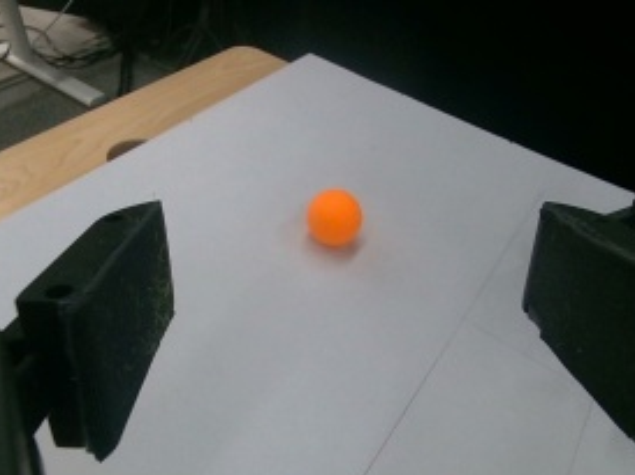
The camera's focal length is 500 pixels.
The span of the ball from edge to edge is 4 cm.
